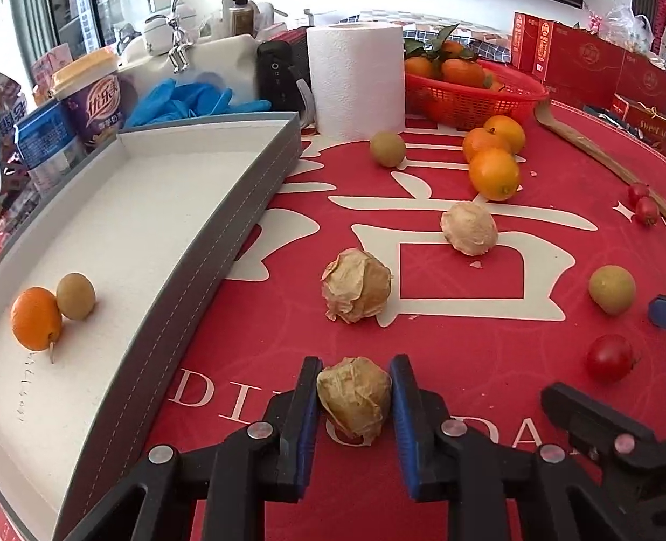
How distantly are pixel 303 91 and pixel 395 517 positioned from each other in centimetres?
29.3

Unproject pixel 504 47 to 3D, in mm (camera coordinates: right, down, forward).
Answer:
(796, -1086, 1166)

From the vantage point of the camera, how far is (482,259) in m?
0.165

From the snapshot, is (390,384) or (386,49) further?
(386,49)

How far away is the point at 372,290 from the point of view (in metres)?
0.131

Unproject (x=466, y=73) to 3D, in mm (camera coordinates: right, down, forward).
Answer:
(115, -178, 240)

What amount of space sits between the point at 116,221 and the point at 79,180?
0.084 metres

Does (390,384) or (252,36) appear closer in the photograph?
(390,384)

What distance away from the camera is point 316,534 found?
3.41 inches

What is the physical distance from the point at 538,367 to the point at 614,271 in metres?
0.069

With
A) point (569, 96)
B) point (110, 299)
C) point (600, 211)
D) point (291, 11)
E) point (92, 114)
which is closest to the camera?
point (110, 299)

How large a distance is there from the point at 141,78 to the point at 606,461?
439 millimetres

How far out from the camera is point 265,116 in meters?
0.230

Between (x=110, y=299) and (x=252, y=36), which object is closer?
(x=110, y=299)

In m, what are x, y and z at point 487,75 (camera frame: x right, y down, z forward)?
(0.160, -0.210, 0.281)

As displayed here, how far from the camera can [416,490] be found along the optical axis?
61mm

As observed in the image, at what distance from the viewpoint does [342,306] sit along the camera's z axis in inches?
5.26

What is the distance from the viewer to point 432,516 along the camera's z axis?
87mm

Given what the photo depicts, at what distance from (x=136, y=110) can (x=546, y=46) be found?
1.478 meters

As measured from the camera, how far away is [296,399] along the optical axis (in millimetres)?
91

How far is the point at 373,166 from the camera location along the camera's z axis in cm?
23.6

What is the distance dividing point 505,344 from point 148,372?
0.491ft

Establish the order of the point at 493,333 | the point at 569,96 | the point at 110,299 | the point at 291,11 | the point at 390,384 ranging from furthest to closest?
the point at 291,11 > the point at 569,96 > the point at 110,299 > the point at 493,333 > the point at 390,384
